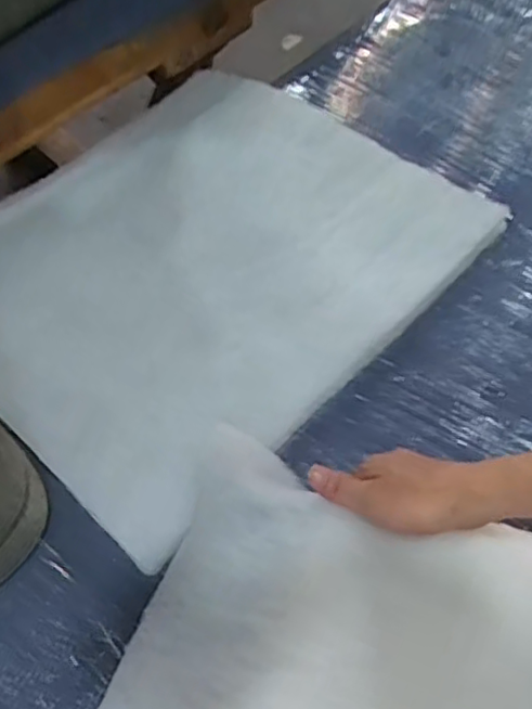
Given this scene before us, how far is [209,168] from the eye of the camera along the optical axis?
85.6 centimetres

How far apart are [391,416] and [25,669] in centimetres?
41.8

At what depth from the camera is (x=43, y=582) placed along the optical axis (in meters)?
0.60

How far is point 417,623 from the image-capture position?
1.683 ft

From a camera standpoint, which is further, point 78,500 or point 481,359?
point 481,359

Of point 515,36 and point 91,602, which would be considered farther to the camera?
point 515,36

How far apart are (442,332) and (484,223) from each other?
0.15m

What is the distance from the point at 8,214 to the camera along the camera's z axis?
2.752 ft

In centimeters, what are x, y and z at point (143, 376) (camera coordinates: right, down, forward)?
(-12.5, 2.3, 69.2)

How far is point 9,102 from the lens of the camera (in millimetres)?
832

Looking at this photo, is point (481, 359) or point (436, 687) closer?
point (436, 687)

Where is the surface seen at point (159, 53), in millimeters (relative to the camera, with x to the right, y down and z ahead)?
(-151, -421, 1001)

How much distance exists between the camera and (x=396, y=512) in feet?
1.73

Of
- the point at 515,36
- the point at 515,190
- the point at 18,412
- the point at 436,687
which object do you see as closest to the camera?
the point at 436,687

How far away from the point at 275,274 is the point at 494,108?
0.40 metres

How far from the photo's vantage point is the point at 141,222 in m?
0.81

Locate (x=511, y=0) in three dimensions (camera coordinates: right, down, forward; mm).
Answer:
(345, -496, 1045)

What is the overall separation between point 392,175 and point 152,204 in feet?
0.95

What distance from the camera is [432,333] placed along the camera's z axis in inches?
29.56

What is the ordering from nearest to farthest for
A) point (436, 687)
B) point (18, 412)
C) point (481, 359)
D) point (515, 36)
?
point (436, 687) → point (18, 412) → point (481, 359) → point (515, 36)

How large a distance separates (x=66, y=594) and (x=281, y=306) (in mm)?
361

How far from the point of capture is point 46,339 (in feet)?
2.34

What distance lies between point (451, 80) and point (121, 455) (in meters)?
0.68
